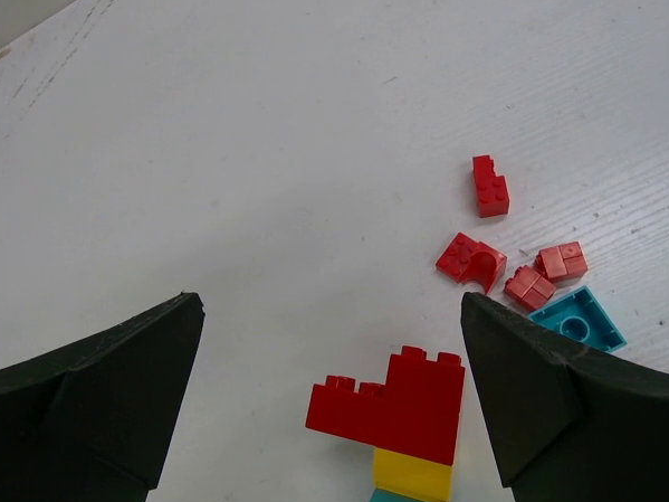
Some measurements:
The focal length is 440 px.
more remote of the surface at (214, 211) and the surface at (581, 455):
the surface at (214, 211)
distance camera to the surface at (287, 376):
262 mm
the surface at (50, 248) camera depth:
356 mm
lens-to-surface at (19, 83) distance:
433 mm
3D dist the surface at (581, 455) to the surface at (287, 376):
206 mm
the surface at (240, 378) distance to camera:
271 mm
